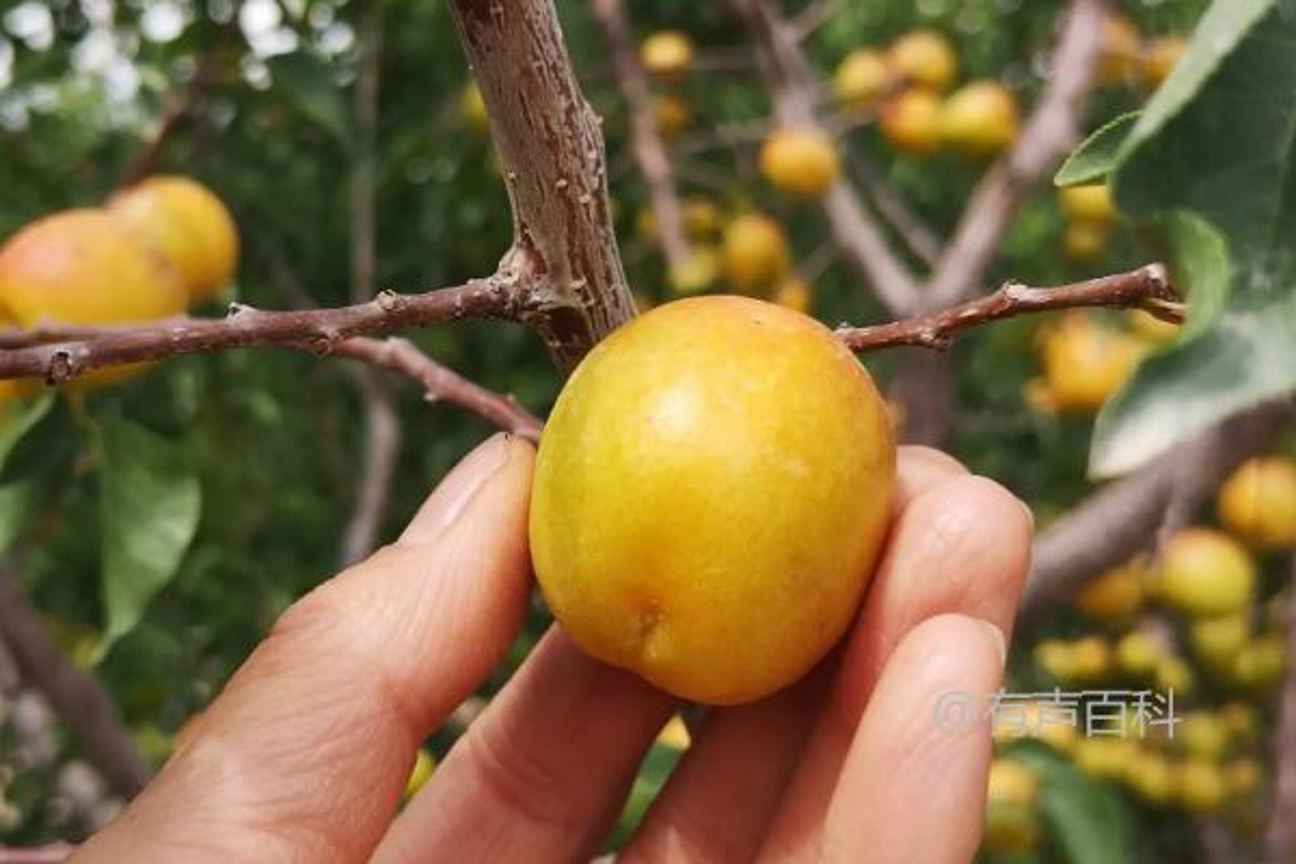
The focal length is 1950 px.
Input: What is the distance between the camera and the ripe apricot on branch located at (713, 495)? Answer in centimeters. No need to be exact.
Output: 22 cm
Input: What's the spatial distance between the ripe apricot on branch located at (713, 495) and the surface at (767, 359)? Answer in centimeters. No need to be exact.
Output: 2 cm
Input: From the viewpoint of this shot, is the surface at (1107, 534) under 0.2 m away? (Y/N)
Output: N
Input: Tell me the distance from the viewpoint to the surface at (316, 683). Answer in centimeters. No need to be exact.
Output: 24 cm
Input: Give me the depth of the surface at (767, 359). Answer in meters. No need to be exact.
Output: 0.22 m
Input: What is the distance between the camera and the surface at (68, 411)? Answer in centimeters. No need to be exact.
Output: 29 cm
